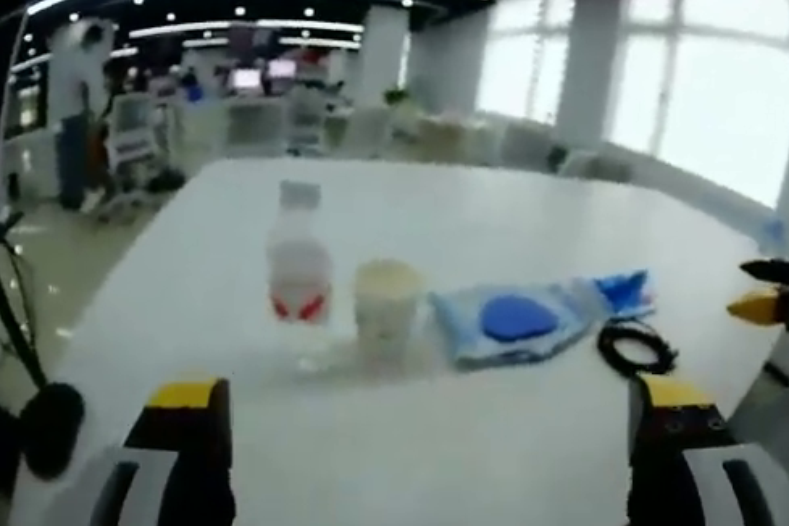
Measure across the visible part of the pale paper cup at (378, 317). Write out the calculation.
Physical size ≈ 5.5 cm
Endpoints: (355, 317), (415, 317)
Apparent size = 415 - 355 = 60 px
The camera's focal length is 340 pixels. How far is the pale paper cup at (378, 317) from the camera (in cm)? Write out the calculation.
Distance = focal length * physical size / apparent size = 340 * 5.5 / 60 = 31.2 cm
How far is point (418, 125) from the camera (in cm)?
358.2
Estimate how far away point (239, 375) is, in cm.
26.4
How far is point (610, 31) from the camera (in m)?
2.419
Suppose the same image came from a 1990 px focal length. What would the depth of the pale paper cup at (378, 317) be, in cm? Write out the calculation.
Distance = focal length * physical size / apparent size = 1990 * 5.5 / 60 = 182.4 cm
